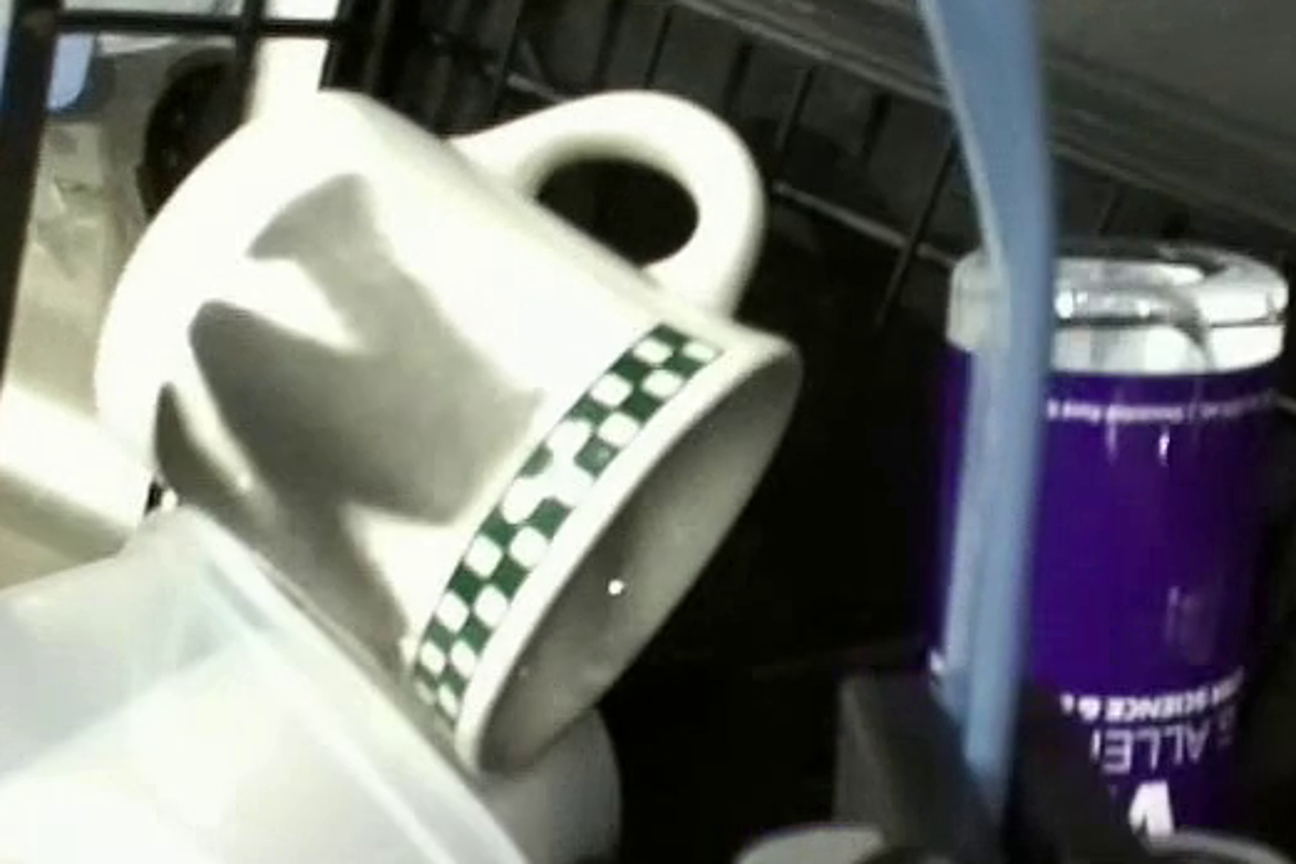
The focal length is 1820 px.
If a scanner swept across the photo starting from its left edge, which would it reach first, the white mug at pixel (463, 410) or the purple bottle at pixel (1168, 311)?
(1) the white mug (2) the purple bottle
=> 1
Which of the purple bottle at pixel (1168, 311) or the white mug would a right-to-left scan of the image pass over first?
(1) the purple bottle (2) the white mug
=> 1
